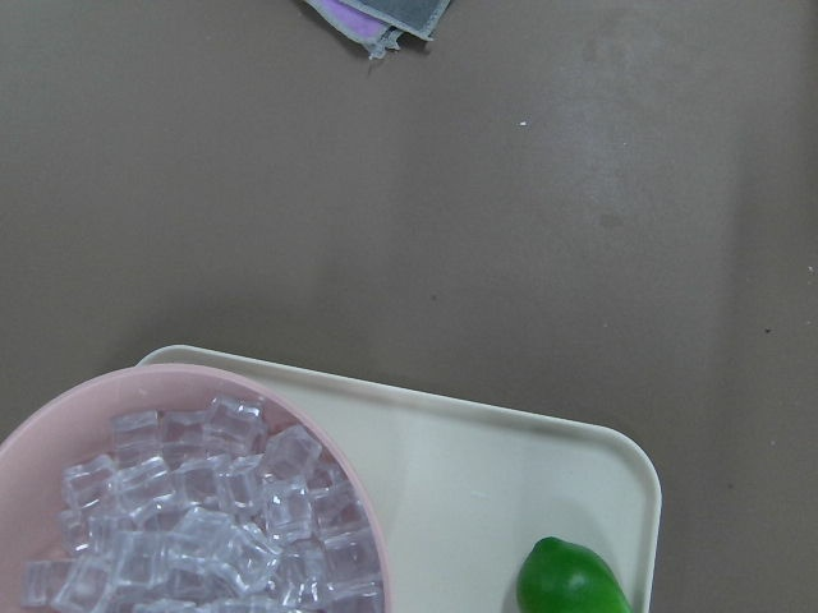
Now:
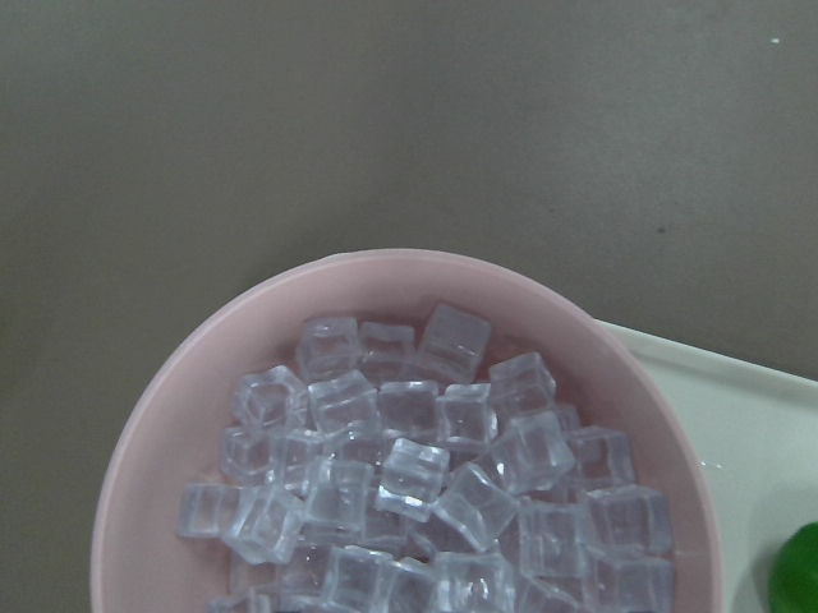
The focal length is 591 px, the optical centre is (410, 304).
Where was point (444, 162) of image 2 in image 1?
[254, 257]
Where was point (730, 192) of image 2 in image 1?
[487, 258]
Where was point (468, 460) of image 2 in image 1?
[241, 520]
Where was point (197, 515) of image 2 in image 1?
[33, 587]
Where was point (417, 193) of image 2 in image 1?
[233, 285]
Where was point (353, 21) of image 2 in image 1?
[174, 141]
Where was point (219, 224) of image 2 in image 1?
[74, 328]
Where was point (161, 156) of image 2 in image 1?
[24, 275]
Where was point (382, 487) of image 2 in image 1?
[175, 549]
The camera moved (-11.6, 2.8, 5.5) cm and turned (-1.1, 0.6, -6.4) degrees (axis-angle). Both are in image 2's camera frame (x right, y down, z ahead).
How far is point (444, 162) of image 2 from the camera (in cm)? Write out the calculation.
Same point in image 1: (254, 257)
Lens distortion: small
Corrected for the turn = (254, 257) rotated by (1.1, -0.6, 6.4) degrees = (254, 228)
Disparity in x = 254 - 444 = -190 px
Pixels from centre = 254 - 410 = -156 px
Depth = (focal length · move right - pixels from centre · move ahead) / disparity = (591 · (-11.6) - (-156) · 5.5) / (-190) = (-6855.6 - (-858)) / (-190) = -5997.6 / (-190) = 31.6 cm
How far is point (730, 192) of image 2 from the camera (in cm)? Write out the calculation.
Same point in image 1: (487, 258)
Lens distortion: small
Corrected for the turn = (487, 258) rotated by (1.1, -0.6, 6.4) degrees = (486, 255)
Disparity in x = 486 - 730 = -244 px
Pixels from centre = 486 - 410 = 76 px
Depth = (focal length · move right - pixels from centre · move ahead) / disparity = (591 · (-11.6) - 76 · 5.5) / (-244) = (-6855.6 - 418) / (-244) = -7273.6 / (-244) = 29.8 cm
